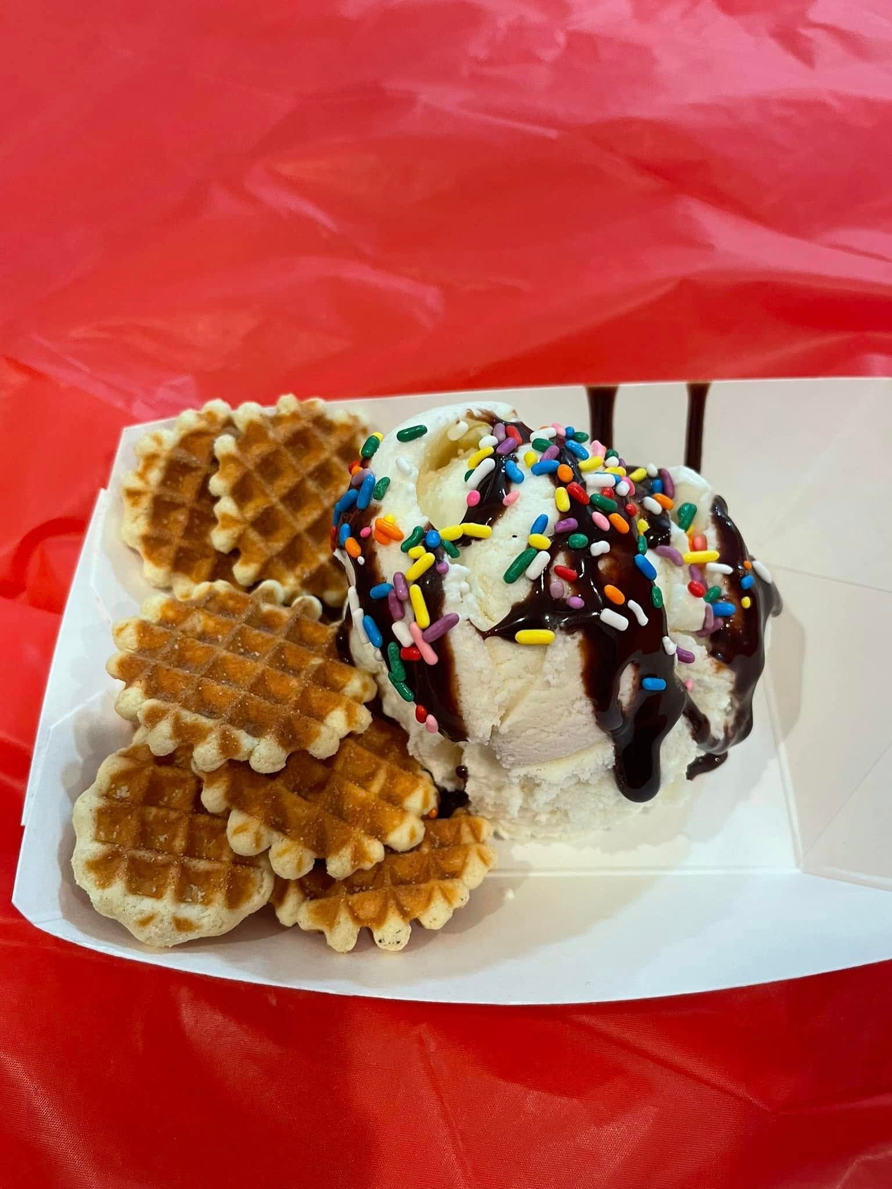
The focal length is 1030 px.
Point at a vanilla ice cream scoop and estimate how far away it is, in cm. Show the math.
Location: (549, 613)
Endpoints: (363, 457), (720, 760)
Size in pixels = √((720 − 363)² + (760 − 457)²) = 468 px
Physical size ≈ 8.4 cm
Distance = focal length × physical size ÷ size in pixels = 1030 × 8.4 ÷ 468 = 18.5 cm
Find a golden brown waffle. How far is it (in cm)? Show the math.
Location: (237, 678)
Endpoints: (113, 656), (367, 699)
Size in pixels = √((367 − 113)² + (699 − 656)²) = 258 px
Physical size ≈ 4.8 cm
Distance = focal length × physical size ÷ size in pixels = 1030 × 4.8 ÷ 258 = 19.2 cm
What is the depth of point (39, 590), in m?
0.233
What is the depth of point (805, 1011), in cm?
18.3
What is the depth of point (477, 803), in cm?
20.5
